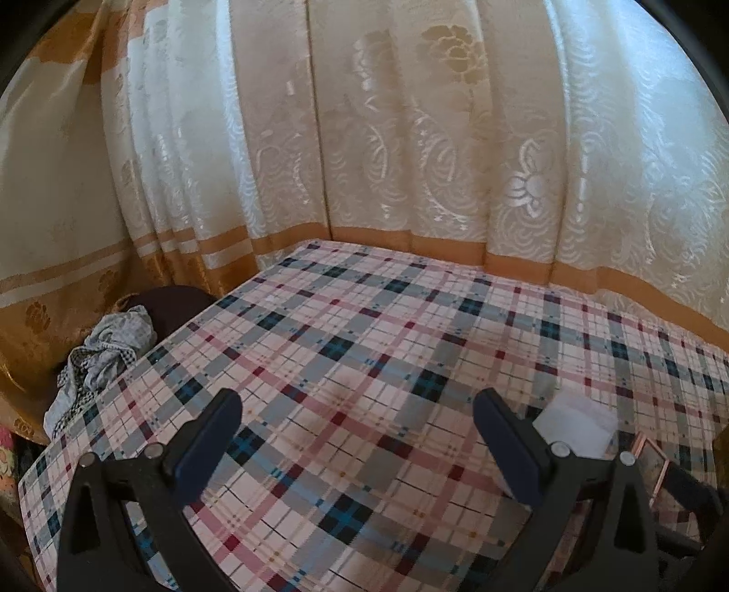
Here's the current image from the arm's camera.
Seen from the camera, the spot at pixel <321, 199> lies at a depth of 0.383 meters.
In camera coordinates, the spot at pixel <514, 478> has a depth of 0.064 meters.
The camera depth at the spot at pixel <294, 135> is 0.320 meters.
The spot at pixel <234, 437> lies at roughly 0.164 meters from the camera.
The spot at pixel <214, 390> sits 0.200 meters from the camera.
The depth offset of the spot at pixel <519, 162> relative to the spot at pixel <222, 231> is -0.277 meters.
